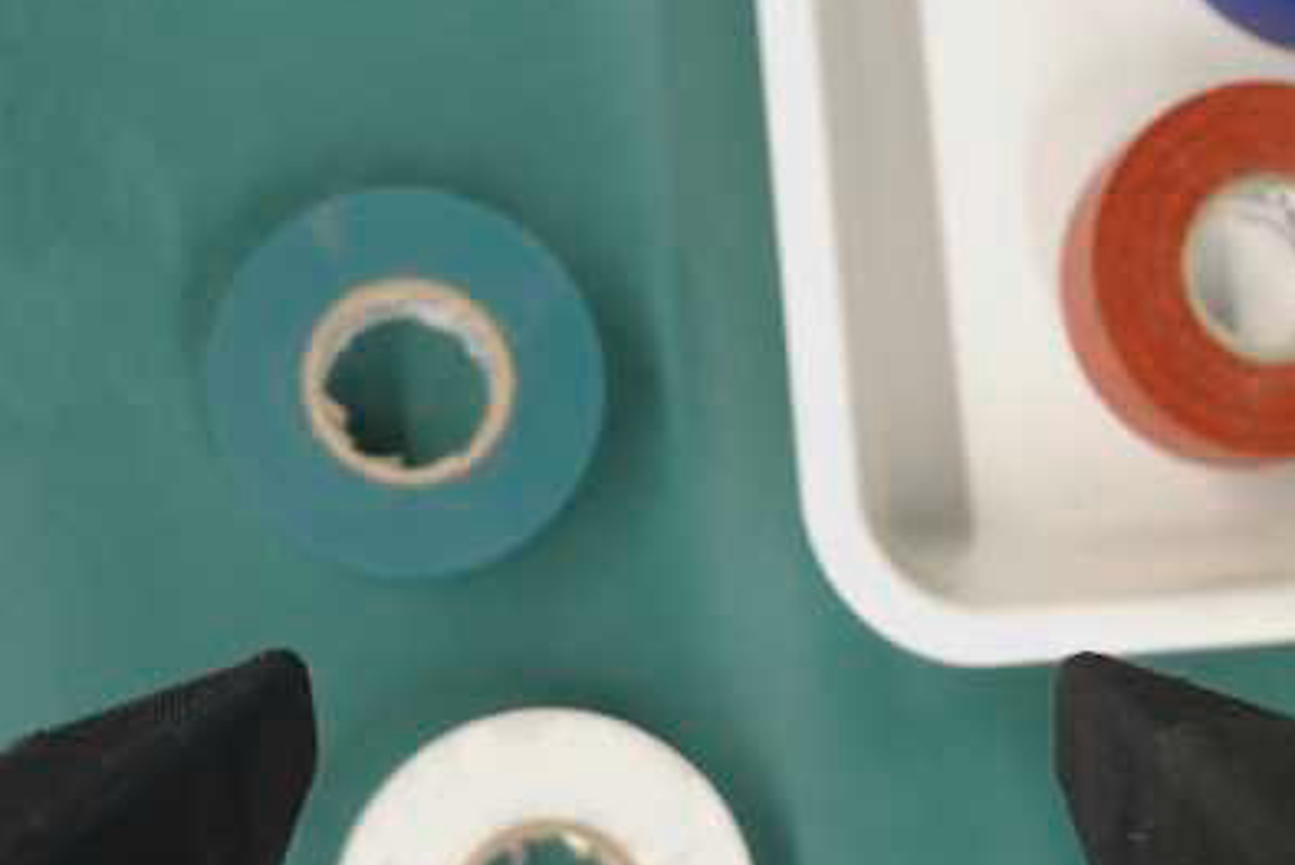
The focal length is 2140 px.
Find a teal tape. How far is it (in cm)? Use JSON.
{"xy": [399, 245], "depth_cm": 38.1}
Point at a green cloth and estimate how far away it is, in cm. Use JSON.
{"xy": [14, 74], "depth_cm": 38.5}
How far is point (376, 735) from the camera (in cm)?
38.5
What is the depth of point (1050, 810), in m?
0.41
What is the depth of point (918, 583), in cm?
37.2
